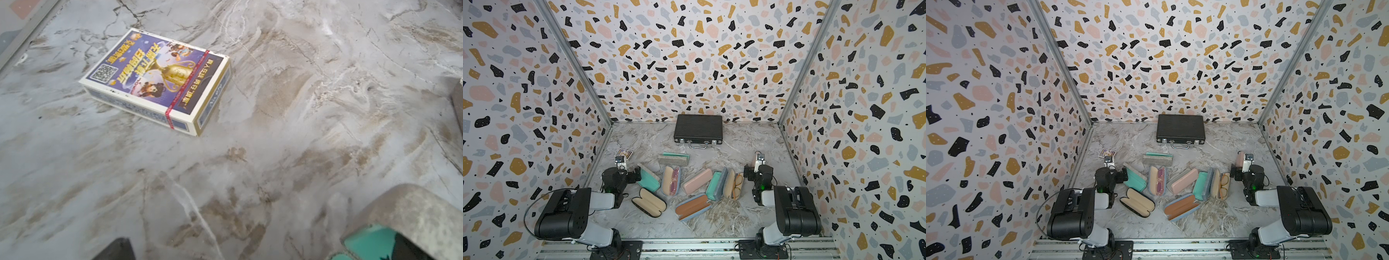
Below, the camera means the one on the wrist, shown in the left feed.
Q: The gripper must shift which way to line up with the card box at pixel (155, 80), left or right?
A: left
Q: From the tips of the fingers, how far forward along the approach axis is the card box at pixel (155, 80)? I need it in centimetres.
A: around 10.6 cm
